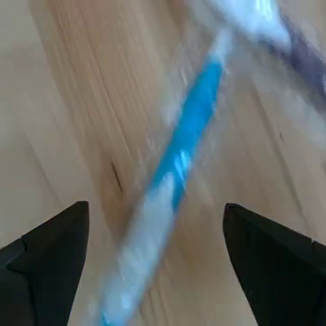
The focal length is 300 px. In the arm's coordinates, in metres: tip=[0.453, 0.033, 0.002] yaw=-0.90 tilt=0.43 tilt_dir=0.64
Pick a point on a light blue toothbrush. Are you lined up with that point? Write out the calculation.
Light blue toothbrush: pixel (188, 136)
Going straight down, the gripper lands at: (156, 212)
Error right in the image ≈ 0.013 m
Error up in the image ≈ 0.031 m
Image right, in the arm's axes = (cos(yaw), sin(yaw)) = (cos(-0.90), sin(-0.90)) = (0.622, -0.783)
Image up, in the arm's axes = (-sin(yaw), cos(yaw)) = (0.783, 0.622)
Move = error right × image right + error up × image up = 0.013 × (0.622, -0.783) + 0.031 × (0.783, 0.622) = (0.032, 0.009) m
Goal = tip + move = (0.453, 0.033) + (0.032, 0.009) = (0.485, 0.042) m
Length of the move = √(0.032² + 0.009²) = 0.033 m
Lined up (within 0.02 m)? 0.033 ≥ 0.02, so no
